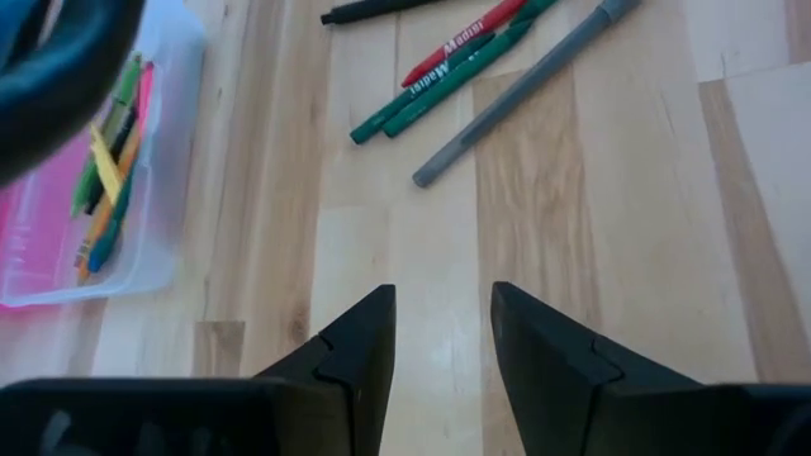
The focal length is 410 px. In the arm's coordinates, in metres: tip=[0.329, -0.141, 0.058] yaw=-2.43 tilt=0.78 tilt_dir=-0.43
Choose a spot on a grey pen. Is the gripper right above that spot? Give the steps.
Grey pen: at (437, 169)
Going straight down, the gripper lands at: (496, 329)
Gap right in the picture ≈ -0.020 m
Gap up in the picture ≈ 0.074 m
Picture right, in the arm's axes = (cos(yaw), sin(yaw)) = (cos(-2.43), sin(-2.43)) = (-0.757, -0.653)
Picture up, in the arm's axes = (-sin(yaw), cos(yaw)) = (0.653, -0.757)
Move = gap right * picture right + gap up * picture up = -0.020 * (-0.757, -0.653) + 0.074 * (0.653, -0.757) = (0.063, -0.043) m
Goal = tip + move = (0.329, -0.141) + (0.063, -0.043) = (0.392, -0.184) m
Length of the move = sqrt(0.063^2 + (-0.043)^2) = 0.076 m
Lined up (within 0.02 m)? 0.076 >= 0.02, so no
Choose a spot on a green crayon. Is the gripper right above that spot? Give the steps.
Green crayon: at (502, 43)
Going straight down, the gripper lands at: (496, 329)
Gap right in the picture ≈ 0.016 m
Gap up in the picture ≈ 0.132 m
Picture right, in the arm's axes = (cos(yaw), sin(yaw)) = (cos(-2.43), sin(-2.43)) = (-0.757, -0.653)
Picture up, in the arm's axes = (-sin(yaw), cos(yaw)) = (0.653, -0.757)
Move = gap right * picture right + gap up * picture up = 0.016 * (-0.757, -0.653) + 0.132 * (0.653, -0.757) = (0.074, -0.110) m
Goal = tip + move = (0.329, -0.141) + (0.074, -0.110) = (0.403, -0.251) m
Length of the move = sqrt(0.074^2 + (-0.110)^2) = 0.133 m
Lined up (within 0.02 m)? 0.133 >= 0.02, so no
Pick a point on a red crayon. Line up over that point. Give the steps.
Red crayon: at (497, 18)
Going straight down, the gripper lands at: (496, 329)
Gap right in the picture ≈ 0.015 m
Gap up in the picture ≈ 0.147 m
Picture right, in the arm's axes = (cos(yaw), sin(yaw)) = (cos(-2.43), sin(-2.43)) = (-0.757, -0.653)
Picture up, in the arm's axes = (-sin(yaw), cos(yaw)) = (0.653, -0.757)
Move = gap right * picture right + gap up * picture up = 0.015 * (-0.757, -0.653) + 0.147 * (0.653, -0.757) = (0.085, -0.121) m
Goal = tip + move = (0.329, -0.141) + (0.085, -0.121) = (0.414, -0.262) m
Length of the move = sqrt(0.085^2 + (-0.121)^2) = 0.148 m
Lined up to begin with (within 0.02 m)? 0.148 >= 0.02, so no
